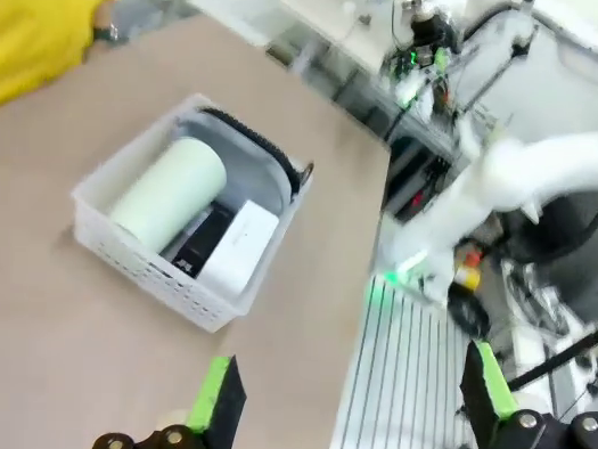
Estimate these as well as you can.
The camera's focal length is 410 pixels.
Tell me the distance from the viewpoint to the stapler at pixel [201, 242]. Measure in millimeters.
450
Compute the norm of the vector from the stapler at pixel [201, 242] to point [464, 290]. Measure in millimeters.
827
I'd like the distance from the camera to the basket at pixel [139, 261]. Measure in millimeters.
400
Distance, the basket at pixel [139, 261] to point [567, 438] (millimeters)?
396
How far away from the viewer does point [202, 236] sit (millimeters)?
458
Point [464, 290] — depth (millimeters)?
1043
